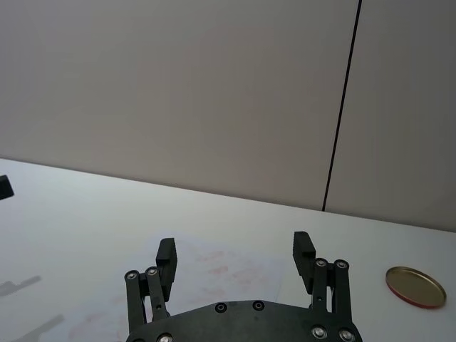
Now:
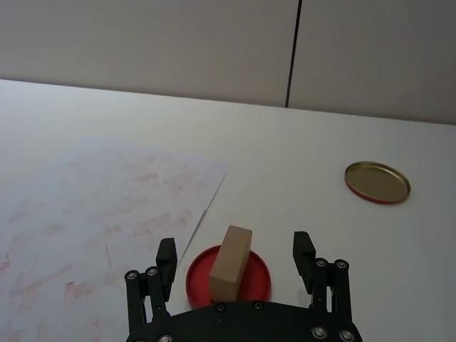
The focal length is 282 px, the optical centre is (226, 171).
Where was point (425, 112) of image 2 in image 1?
[446, 222]
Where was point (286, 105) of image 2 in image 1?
[323, 209]
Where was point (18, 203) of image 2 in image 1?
[118, 286]
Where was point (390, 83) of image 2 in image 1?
[413, 197]
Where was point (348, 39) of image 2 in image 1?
[375, 162]
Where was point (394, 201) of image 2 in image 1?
[433, 306]
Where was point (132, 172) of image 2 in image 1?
[205, 264]
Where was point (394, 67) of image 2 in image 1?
[415, 185]
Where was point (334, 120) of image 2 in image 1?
[367, 225]
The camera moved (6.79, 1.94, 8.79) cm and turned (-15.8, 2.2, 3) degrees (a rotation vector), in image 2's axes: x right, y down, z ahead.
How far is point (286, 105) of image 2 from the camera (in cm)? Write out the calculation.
In image 1: (323, 209)
Lens distortion: small
Corrected for the turn = (323, 209) rotated by (15.8, -2.2, -3) degrees = (311, 126)
Shift in x = 311 − 286 = 25 px
Pixels from centre = 311 − 226 = 85 px
Depth = (focal length × move right − pixels from centre × move ahead) ÷ shift = (282 × 6.79 − 85 × 8.79) ÷ 25 = (1914.78 − 747.15) ÷ 25 = 1167.63 ÷ 25 = 46.7 cm
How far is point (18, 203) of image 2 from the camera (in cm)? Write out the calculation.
In image 1: (118, 286)
Lens distortion: small
Corrected for the turn = (118, 286) rotated by (15.8, -2.2, -3) degrees = (117, 209)
Shift in x = 117 − 18 = 99 px
Pixels from centre = 117 − 226 = -109 px
Depth = (focal length × move right − pixels from centre × move ahead) ÷ shift = (282 × 6.79 − (-109) × 8.79) ÷ 99 = (1914.78 − (-958.11)) ÷ 99 = 2872.89 ÷ 99 = 29.0 cm
